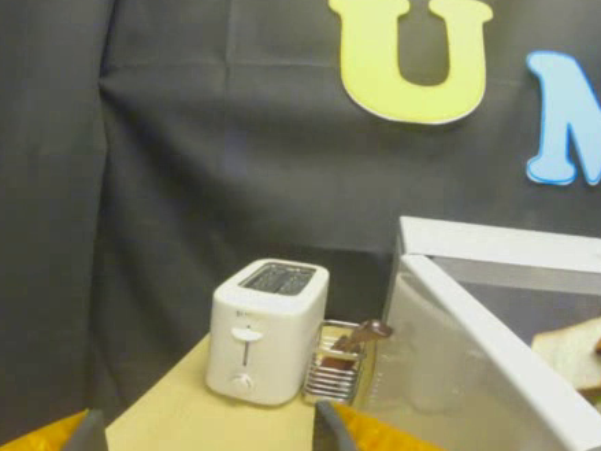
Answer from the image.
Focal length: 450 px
Pixel column 405, row 313 and the door at pixel column 490, row 374: distance? A rough figure will do.
Answer: About 0.21 m apart.
Work out how far pixel column 222, row 159 is from pixel column 7, row 250. A rough figure will do.
Answer: I'd say 0.47 m.
Give the depth of the door at pixel column 490, row 374 relative to the camera. A rough figure will do.
Answer: 0.24 m or so.
Figure out whether pixel column 400, row 204 or pixel column 281, row 417 is nearer the camera.
Answer: Looks like pixel column 281, row 417.
Okay, how far behind pixel column 7, row 250 does pixel column 359, row 198 sit? A rough figure will do.
Answer: My estimate is 0.24 m.
Depth to pixel column 405, row 313, please. A rough figure will do.
Answer: About 0.45 m from the camera.
